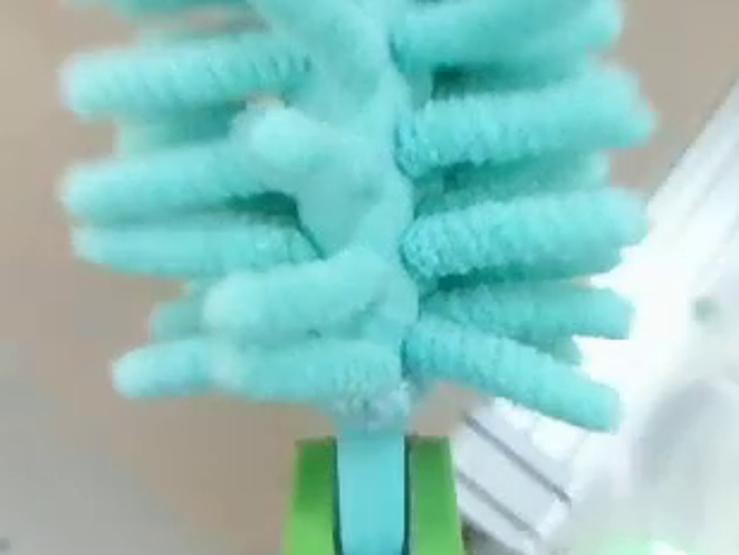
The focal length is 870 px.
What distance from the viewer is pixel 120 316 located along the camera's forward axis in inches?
16.51

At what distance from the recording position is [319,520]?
124 mm

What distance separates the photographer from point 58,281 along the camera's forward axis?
0.419 m

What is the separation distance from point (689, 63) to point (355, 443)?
0.432 meters

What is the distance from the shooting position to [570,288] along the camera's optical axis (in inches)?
4.87

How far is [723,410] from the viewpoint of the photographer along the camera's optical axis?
0.442m

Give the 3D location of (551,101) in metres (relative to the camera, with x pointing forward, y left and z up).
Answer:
(0.113, -0.024, 0.024)

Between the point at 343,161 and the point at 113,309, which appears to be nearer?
the point at 343,161

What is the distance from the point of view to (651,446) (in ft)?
1.437

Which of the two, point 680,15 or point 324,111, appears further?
point 680,15

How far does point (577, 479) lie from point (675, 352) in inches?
3.44

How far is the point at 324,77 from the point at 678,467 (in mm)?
392

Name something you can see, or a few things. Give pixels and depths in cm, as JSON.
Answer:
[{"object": "teal duster", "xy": [359, 49], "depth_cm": 10.3}]

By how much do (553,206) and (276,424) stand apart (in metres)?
0.315

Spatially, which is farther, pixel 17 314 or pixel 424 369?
pixel 17 314

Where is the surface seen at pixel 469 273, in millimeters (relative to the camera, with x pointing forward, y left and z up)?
(123, -14, 1)

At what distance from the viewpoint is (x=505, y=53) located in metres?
0.112

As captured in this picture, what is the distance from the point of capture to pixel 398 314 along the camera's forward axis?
11.8 centimetres
